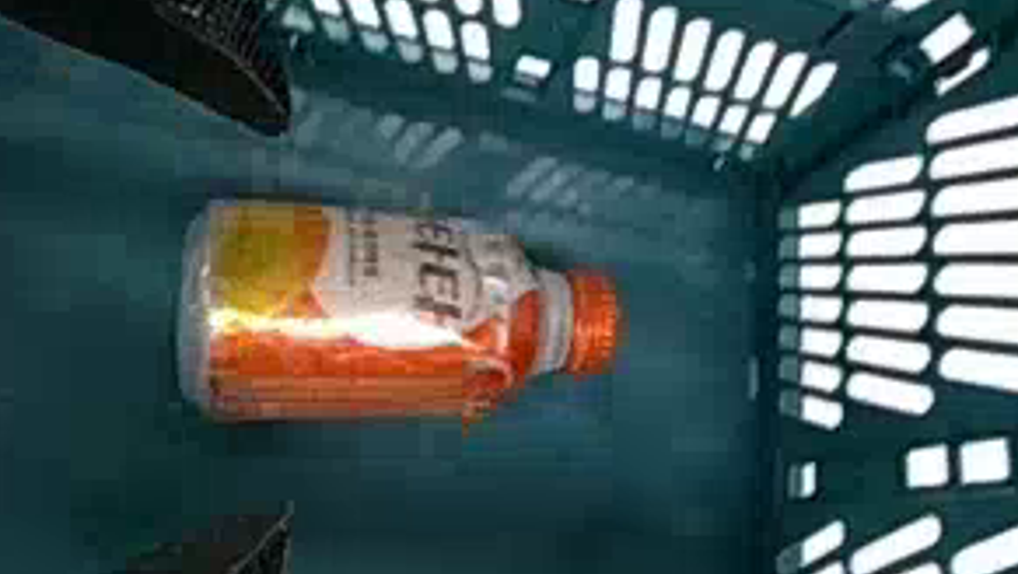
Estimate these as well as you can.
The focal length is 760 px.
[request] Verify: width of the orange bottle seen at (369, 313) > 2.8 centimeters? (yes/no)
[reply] yes
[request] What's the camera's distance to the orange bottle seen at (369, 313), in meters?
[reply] 0.232
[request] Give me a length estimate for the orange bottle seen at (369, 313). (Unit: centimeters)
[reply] 14.0
